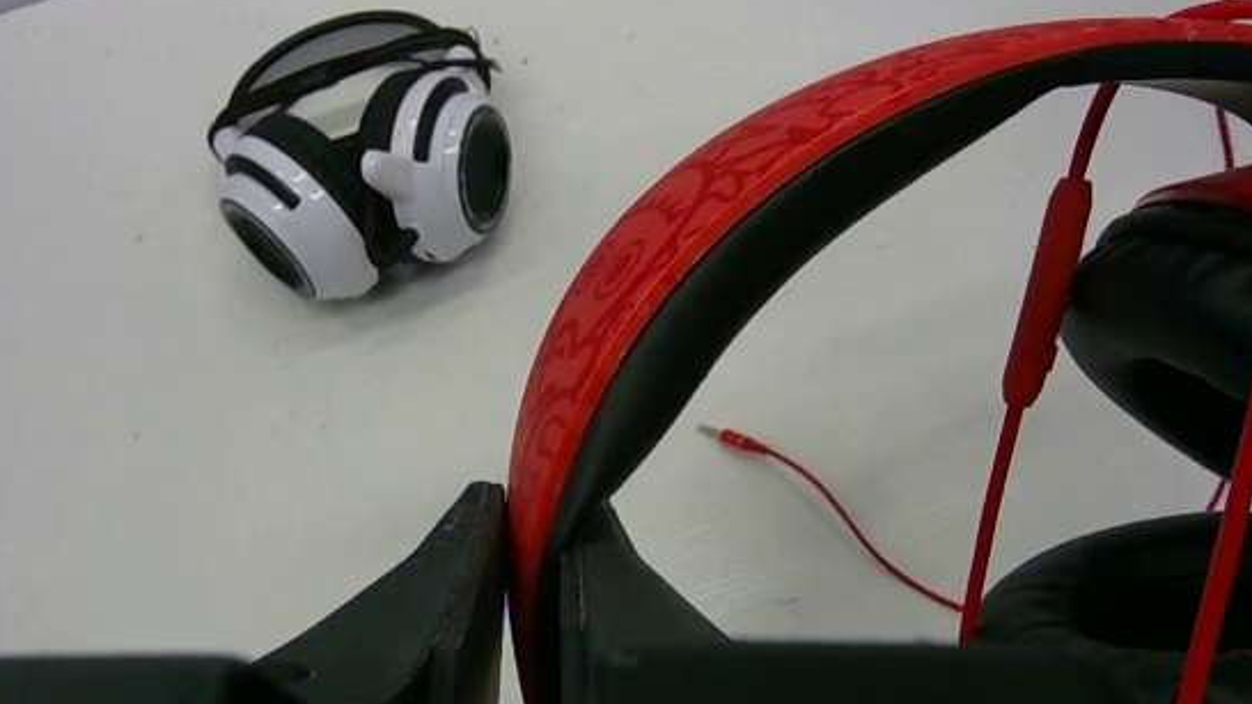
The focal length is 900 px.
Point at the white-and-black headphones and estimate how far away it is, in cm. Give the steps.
Location: (326, 209)
Opposite edges: (222, 182), (505, 124)
Span in pixels = sqrt((505 - 222)^2 + (182 - 124)^2) = 289 px
True span ≈ 14.5 cm
Depth = focal length * true span / span in pixels = 900 * 14.5 / 289 = 45.2 cm
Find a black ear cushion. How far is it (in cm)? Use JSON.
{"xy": [1172, 294], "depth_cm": 14.2}
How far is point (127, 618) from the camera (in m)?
0.427
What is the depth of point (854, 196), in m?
0.112
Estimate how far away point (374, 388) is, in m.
0.472
